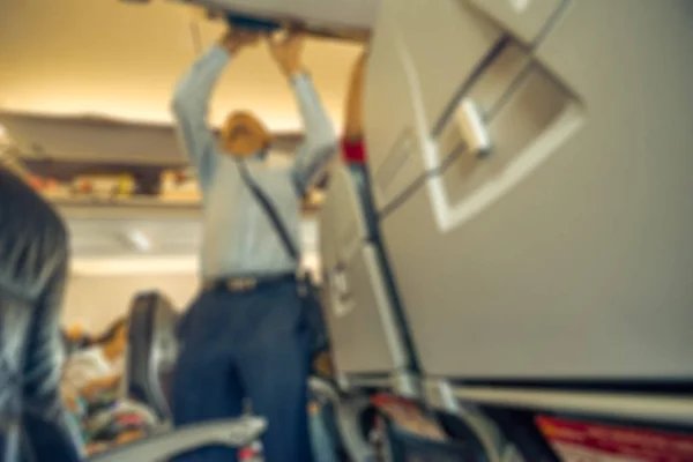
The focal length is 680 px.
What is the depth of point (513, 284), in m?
1.266
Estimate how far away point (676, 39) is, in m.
1.031
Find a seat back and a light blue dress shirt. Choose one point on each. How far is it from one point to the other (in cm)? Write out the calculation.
Seat back: pixel (357, 284), depth ≈ 190.2 cm
Light blue dress shirt: pixel (225, 184), depth ≈ 263.3 cm
Difference in the image plane ≈ 60.3 cm
Depth difference = 263.3 - 190.2 = 73.1 cm
Straight-line distance = sqrt(difference in the image plane^2 + depth difference^2) = sqrt(60.3^2 + 73.1^2) = 94.8 cm
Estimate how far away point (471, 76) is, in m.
1.290
